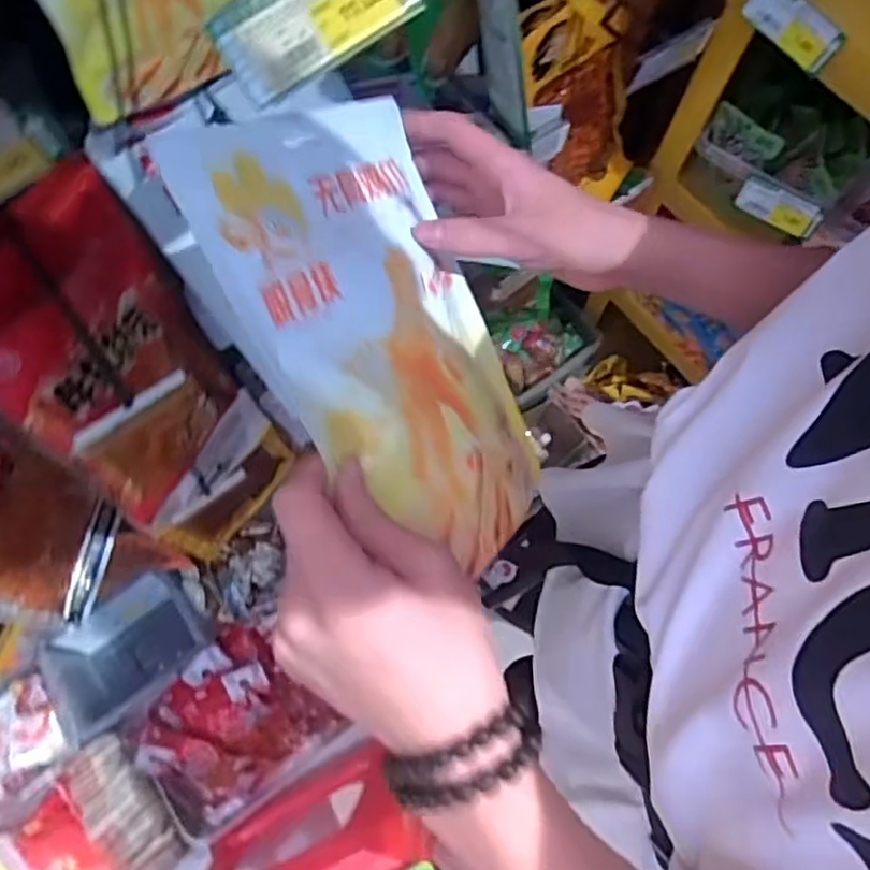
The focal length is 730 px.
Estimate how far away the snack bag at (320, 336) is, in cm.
35.9
